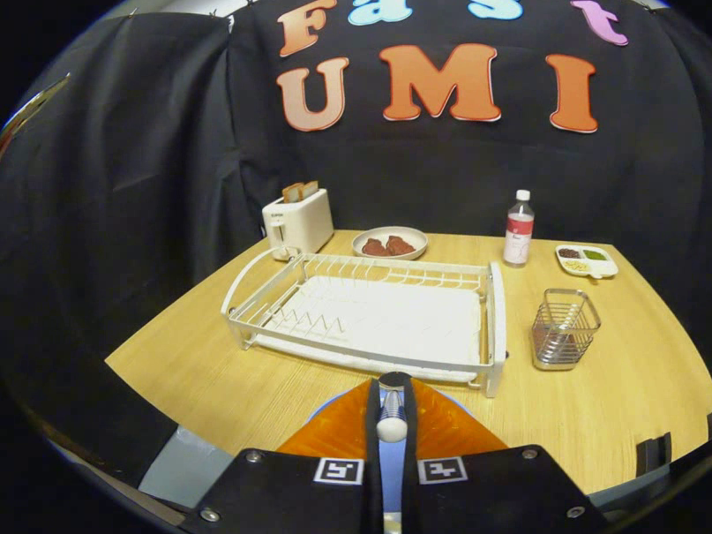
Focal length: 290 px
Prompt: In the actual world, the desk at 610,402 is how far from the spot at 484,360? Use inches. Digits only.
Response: 8.0

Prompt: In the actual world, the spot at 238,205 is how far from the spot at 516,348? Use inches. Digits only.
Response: 40.2

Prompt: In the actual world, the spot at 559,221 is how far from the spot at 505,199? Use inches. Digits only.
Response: 7.4

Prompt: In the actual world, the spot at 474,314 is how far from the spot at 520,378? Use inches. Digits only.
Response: 6.3

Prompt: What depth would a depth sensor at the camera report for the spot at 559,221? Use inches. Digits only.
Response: 27.3

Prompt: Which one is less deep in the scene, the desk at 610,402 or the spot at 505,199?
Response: desk at 610,402

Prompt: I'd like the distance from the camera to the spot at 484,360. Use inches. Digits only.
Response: 13.7

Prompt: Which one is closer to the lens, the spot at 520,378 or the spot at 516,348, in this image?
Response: spot at 520,378

